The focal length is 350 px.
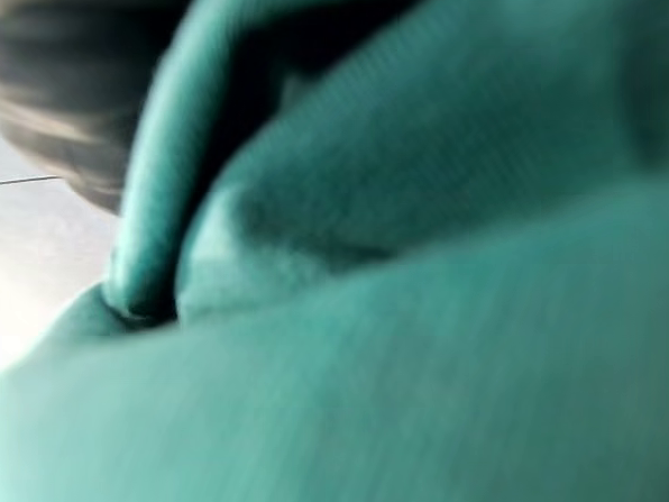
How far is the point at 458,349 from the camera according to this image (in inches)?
1.55

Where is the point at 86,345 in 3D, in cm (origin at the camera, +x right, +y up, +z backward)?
(-4.3, -1.6, -5.8)

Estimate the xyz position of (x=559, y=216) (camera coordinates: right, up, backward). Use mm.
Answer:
(33, 5, -56)

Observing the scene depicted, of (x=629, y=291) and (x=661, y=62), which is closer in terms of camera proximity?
(x=629, y=291)

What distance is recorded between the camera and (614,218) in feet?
0.16

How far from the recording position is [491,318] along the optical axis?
4.0cm

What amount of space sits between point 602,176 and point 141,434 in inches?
3.35

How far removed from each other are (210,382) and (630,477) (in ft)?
0.17

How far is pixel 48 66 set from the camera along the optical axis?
8.3 centimetres

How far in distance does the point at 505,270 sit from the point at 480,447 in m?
0.02

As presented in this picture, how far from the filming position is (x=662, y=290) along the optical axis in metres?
0.04

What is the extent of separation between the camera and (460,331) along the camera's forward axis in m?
0.04

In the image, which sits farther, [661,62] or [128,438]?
[661,62]

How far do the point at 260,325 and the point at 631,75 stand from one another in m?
0.08

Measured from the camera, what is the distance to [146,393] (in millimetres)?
46

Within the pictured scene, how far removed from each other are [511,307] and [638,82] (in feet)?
0.18

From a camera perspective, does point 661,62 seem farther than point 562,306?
Yes

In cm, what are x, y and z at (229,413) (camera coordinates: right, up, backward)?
(-1.3, -2.0, -4.2)

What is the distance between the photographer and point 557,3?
0.07 m

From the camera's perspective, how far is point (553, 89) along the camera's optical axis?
0.227ft

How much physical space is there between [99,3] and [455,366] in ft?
0.27
